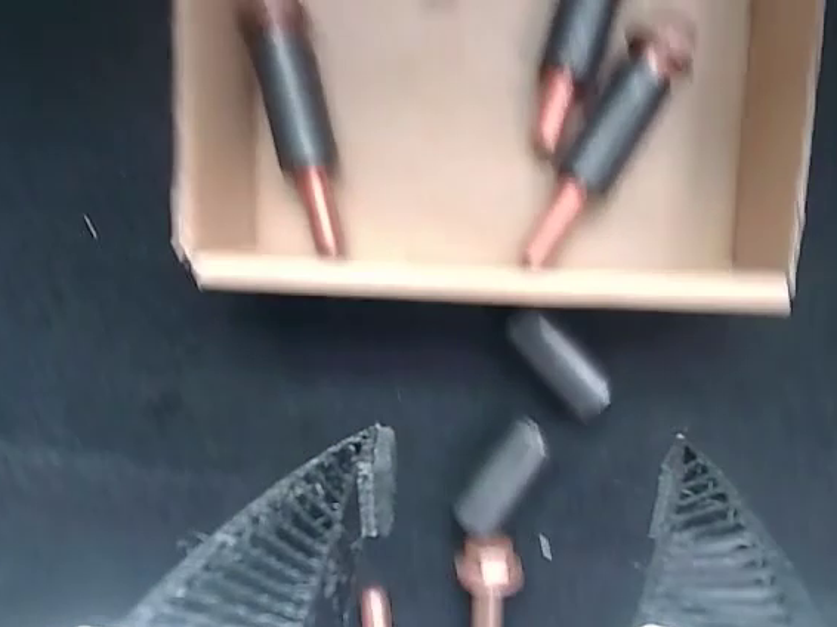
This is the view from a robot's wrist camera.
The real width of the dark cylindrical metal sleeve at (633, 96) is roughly 1.5 centimeters.
